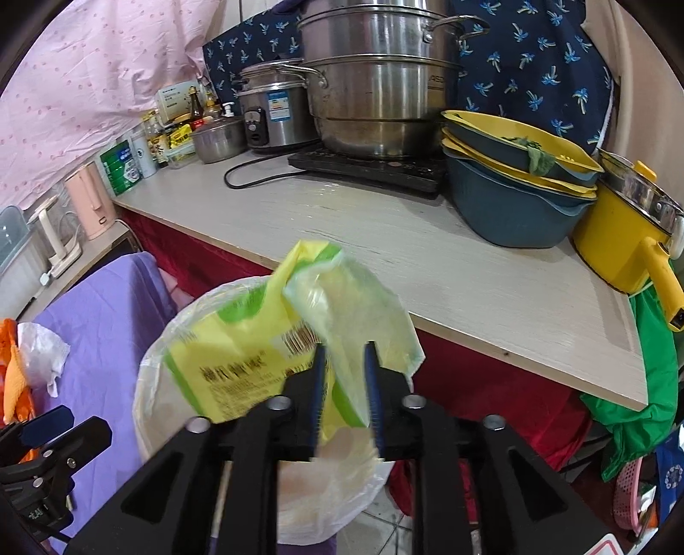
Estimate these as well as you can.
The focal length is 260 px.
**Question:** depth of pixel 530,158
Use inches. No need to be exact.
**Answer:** ~7in

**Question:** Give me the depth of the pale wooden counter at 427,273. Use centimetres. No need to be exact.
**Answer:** ~26cm

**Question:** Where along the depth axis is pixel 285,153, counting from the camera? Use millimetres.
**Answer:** ~602mm

